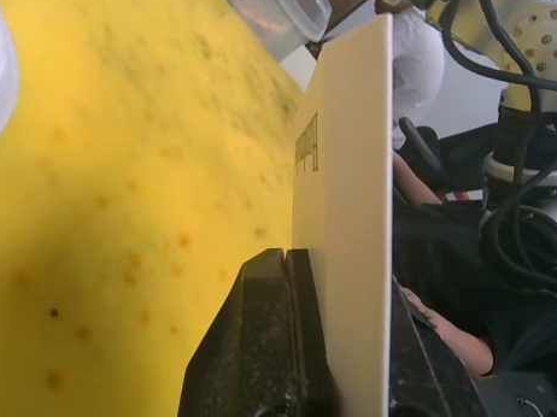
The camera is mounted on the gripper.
Does pixel x=76, y=177 appear closer to the camera than pixel x=317, y=395 in this picture? Write 1 for yes and 0 for no.
0
Which is the far one, pixel x=355, y=228 or pixel x=245, y=112?
That's pixel x=245, y=112.
In terms of distance to the camera, which is greater: pixel x=318, y=137 or pixel x=72, y=70?
Farther: pixel x=72, y=70
How far is pixel x=385, y=146 from where the picture was taken in m? Round it.
Pixel x=385, y=146 sits about 0.06m away.
how far away is pixel x=245, y=112 from pixel x=355, y=228
In m, please. Round it.
Approximately 0.27m.
